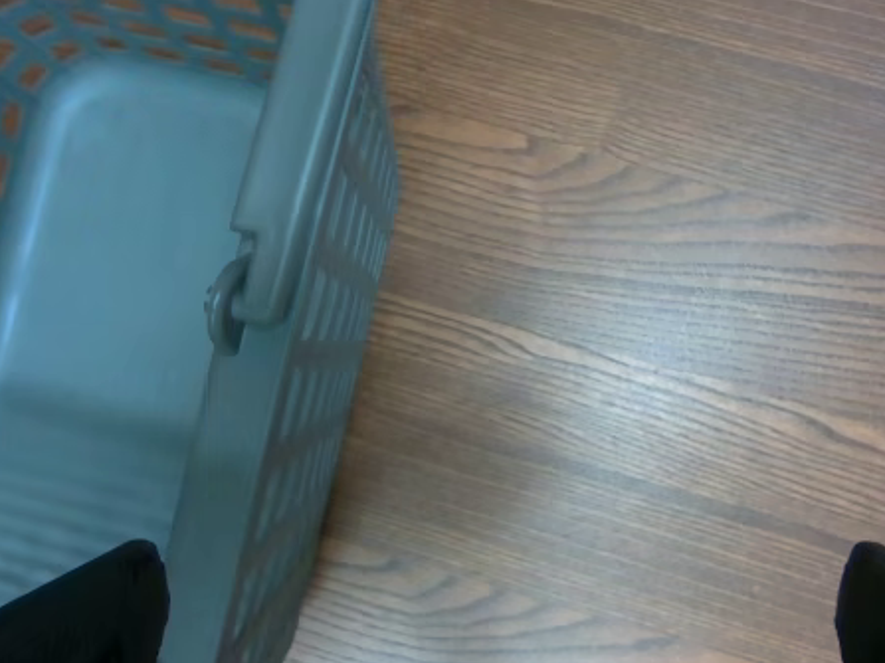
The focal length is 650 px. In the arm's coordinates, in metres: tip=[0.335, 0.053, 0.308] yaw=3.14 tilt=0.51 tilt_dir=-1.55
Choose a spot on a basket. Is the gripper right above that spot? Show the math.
Basket: at (99, 127)
Spot straight below the gripper: (495, 429)
Gap right in the picture ≈ -0.261 m
Gap up in the picture ≈ 0.194 m
Picture right, in the arm's axes = (cos(yaw), sin(yaw)) = (cos(3.14), sin(3.14)) = (-1.000, 0.002)
Picture up, in the arm's axes = (-sin(yaw), cos(yaw)) = (-0.002, -1.000)
Move = gap right * picture right + gap up * picture up = -0.261 * (-1.000, 0.002) + 0.194 * (-0.002, -1.000) = (0.261, -0.195) m
New position = tip + move = (0.335, 0.053) + (0.261, -0.195) = (0.596, -0.142) m
Distance to move = sqrt(0.261^2 + (-0.195)^2) = 0.326 m
Lined up (within 0.02 m)? 0.326 >= 0.02, so no
